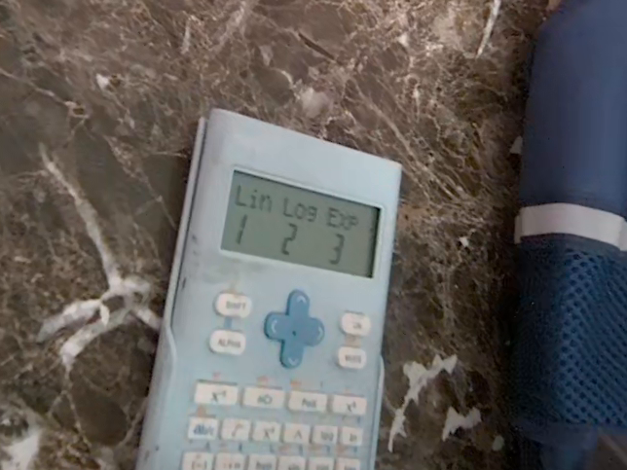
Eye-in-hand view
**Question:** I want to know how far the light-blue calculator at [272, 375] is from the camera.
A: 215 millimeters B: 149 millimeters
**Answer:** A

**Question:** I want to know how far pixel [483, 54] is from the camera.
A: 585 millimeters B: 284 millimeters C: 2481 millimeters D: 1205 millimeters
**Answer:** B

**Question:** I want to know how far pixel [550, 82] is from the camera.
A: 155 millimeters B: 262 millimeters
**Answer:** B

**Question:** I want to know how far pixel [73, 160] is from the camera.
A: 124 millimeters B: 190 millimeters
**Answer:** B

**Question:** I want to know how far pixel [524, 224] is from the camera.
A: 65 millimeters B: 131 millimeters C: 266 millimeters
**Answer:** C

**Question:** I want to know how far pixel [141, 240] is from the camera.
A: 93 millimeters B: 42 millimeters C: 205 millimeters D: 19 millimeters
**Answer:** C

**Question:** What is the depth value of pixel [238, 111]?
A: 395 millimeters B: 220 millimeters C: 123 millimeters
**Answer:** B

